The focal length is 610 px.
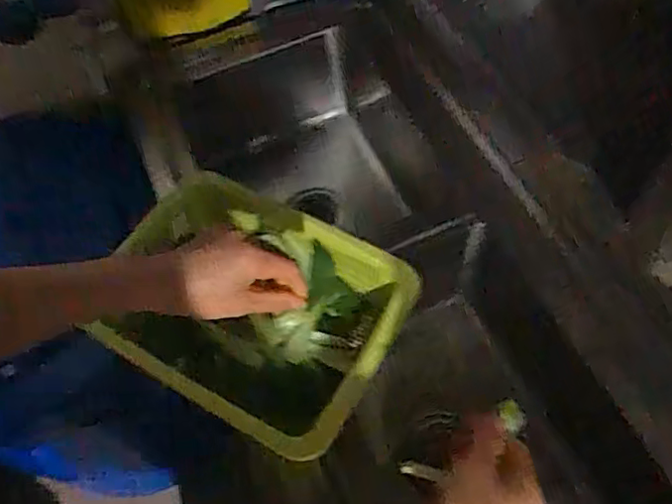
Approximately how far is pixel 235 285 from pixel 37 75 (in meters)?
0.578

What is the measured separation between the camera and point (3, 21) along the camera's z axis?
80.5 centimetres

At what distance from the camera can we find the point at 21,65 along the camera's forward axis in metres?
0.850

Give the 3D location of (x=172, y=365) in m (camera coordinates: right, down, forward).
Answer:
(-0.171, 0.119, 0.635)

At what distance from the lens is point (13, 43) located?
2.696 ft

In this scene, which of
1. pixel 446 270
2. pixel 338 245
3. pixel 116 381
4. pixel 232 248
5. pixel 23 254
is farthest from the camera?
pixel 23 254

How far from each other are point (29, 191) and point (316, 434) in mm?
763

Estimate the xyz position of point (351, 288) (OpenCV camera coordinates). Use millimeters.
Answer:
(18, 41, 693)

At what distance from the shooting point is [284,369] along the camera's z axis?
647 mm

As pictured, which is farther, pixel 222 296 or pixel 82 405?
pixel 82 405

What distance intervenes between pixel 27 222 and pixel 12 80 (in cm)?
29.8

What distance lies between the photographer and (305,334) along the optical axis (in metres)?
0.655

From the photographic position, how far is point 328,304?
68.6 centimetres

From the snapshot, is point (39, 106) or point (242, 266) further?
point (39, 106)

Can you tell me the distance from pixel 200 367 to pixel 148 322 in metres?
0.074

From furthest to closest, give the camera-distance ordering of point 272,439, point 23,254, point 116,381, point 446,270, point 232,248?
1. point 23,254
2. point 446,270
3. point 116,381
4. point 272,439
5. point 232,248

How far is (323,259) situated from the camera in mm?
695

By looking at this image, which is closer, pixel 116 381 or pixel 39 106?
pixel 116 381

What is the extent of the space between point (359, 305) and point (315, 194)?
407mm

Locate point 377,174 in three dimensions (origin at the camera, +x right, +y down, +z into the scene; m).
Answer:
(0.090, -0.170, 1.323)

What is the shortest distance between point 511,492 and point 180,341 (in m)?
0.368

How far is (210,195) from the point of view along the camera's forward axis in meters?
0.746

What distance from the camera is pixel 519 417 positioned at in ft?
1.487
